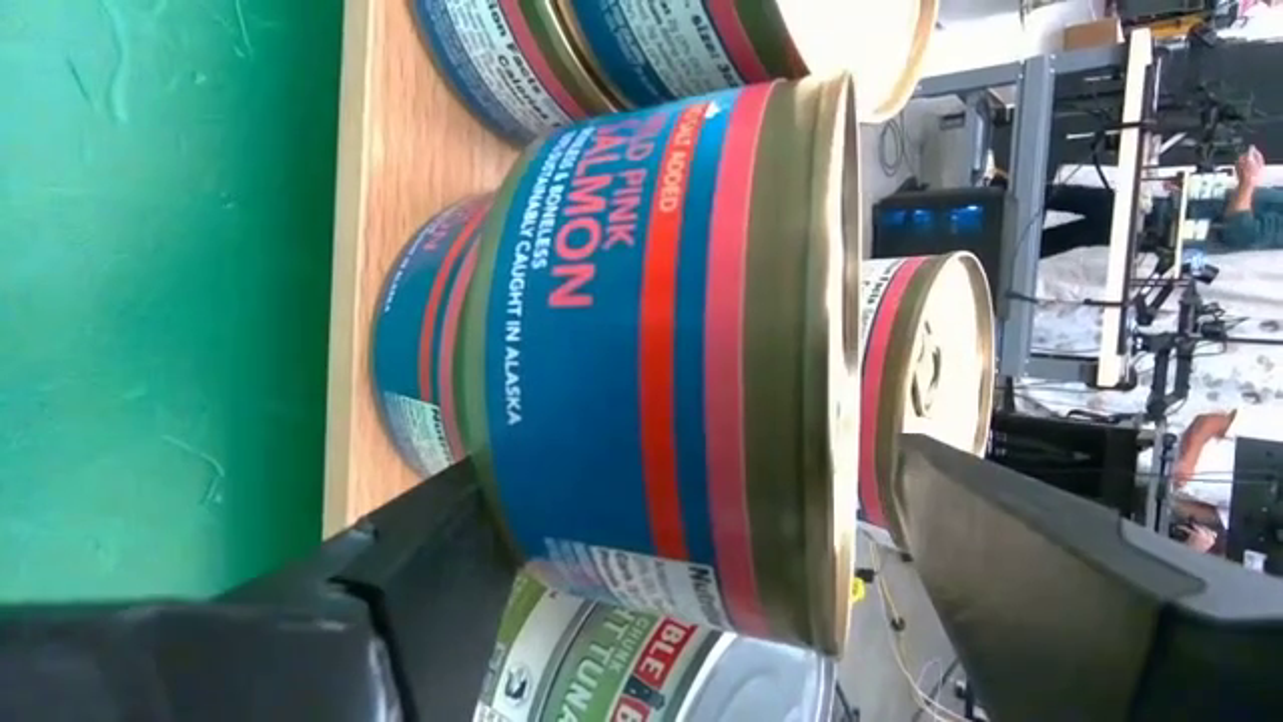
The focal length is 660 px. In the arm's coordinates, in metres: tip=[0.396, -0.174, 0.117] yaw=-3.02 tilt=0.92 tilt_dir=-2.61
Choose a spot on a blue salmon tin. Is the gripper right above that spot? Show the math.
Blue salmon tin: at (662, 362)
Where the gripper would land: (363, 412)
Offset right in the image ~ -0.031 m, after correcting for the viewing angle (in raw pixels, the point is right of the landing spot)
Offset up in the image ~ 0.020 m
Image right, in the arm's axes = (cos(yaw), sin(yaw)) = (cos(-3.02), sin(-3.02)) = (-0.993, -0.121)
Image up, in the arm's axes = (-sin(yaw), cos(yaw)) = (0.121, -0.993)
Move = offset right * image right + offset up * image up = -0.031 * (-0.993, -0.121) + 0.020 * (0.121, -0.993) = (0.033, -0.016) m
Target = tip + move = (0.396, -0.174) + (0.033, -0.016) = (0.429, -0.190) m
Length of the move = sqrt(0.033**2 + (-0.016)**2) = 0.037 m
Lined up (within 0.02 m)? 0.037 >= 0.02, so no
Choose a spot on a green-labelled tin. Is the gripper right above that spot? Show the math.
Green-labelled tin: at (642, 672)
Where the gripper would land: (363, 412)
Offset right in the image ~ 0.008 m
Offset up in the image ~ -0.044 m
Image right, in the arm's axes = (cos(yaw), sin(yaw)) = (cos(-3.02), sin(-3.02)) = (-0.993, -0.121)
Image up, in the arm's axes = (-sin(yaw), cos(yaw)) = (0.121, -0.993)
Move = offset right * image right + offset up * image up = 0.008 * (-0.993, -0.121) + (-0.044) * (0.121, -0.993) = (-0.013, 0.043) m
Target = tip + move = (0.396, -0.174) + (-0.013, 0.043) = (0.383, -0.131) m
Length of the move = sqrt((-0.013)**2 + 0.043**2) = 0.045 m
Lined up (within 0.02 m)? 0.045 >= 0.02, so no
